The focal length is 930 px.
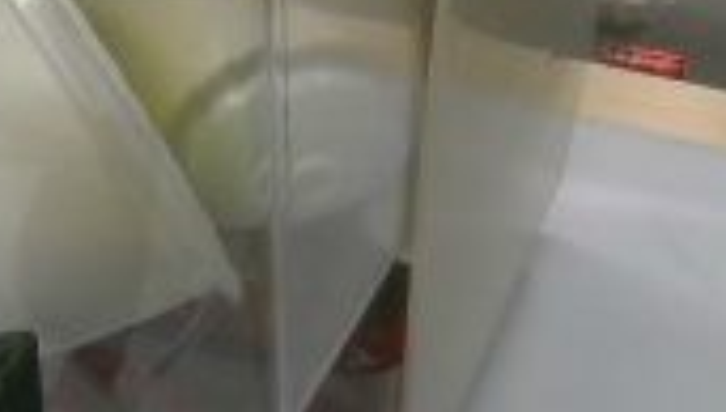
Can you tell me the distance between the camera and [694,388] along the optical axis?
260mm

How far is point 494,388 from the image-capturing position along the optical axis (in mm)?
256

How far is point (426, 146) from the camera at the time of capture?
0.415 ft

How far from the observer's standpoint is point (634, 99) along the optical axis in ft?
1.369

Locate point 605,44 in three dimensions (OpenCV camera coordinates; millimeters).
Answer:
(479, -316, 1916)

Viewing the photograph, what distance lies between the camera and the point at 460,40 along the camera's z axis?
124mm

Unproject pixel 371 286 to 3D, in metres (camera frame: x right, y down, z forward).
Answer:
(0.001, 0.012, 0.136)

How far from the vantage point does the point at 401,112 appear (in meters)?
0.122

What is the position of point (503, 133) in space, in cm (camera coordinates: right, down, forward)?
(2.5, -1.3, 17.3)

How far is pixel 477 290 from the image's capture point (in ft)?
0.640

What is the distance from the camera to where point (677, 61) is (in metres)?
1.827

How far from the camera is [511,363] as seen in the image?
0.868ft
